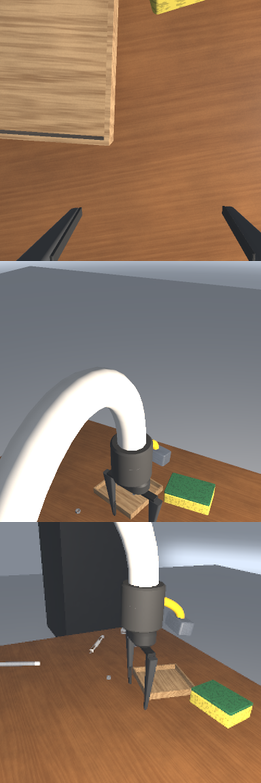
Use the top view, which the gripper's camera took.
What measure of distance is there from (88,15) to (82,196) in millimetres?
120

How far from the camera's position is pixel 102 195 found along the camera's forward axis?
16.8cm

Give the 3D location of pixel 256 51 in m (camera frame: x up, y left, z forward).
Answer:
(0.049, -0.079, 0.141)

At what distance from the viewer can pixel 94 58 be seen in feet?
0.493

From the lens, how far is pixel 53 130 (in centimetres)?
16.1

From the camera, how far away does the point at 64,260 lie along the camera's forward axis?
0.180 m

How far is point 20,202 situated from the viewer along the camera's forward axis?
0.176 meters

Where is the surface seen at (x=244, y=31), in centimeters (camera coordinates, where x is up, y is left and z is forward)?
(6.2, -7.1, 14.0)

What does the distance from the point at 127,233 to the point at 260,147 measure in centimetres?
11.1

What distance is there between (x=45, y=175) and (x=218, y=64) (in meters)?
0.139

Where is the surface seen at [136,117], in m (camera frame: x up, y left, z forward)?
(0.009, -0.004, 0.156)

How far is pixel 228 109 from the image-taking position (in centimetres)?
14.9

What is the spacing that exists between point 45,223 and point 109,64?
12.3 centimetres

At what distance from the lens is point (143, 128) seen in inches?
6.18

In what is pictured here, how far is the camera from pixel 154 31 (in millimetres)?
146

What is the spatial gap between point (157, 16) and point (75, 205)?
0.139 metres

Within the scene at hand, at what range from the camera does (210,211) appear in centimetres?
16.1
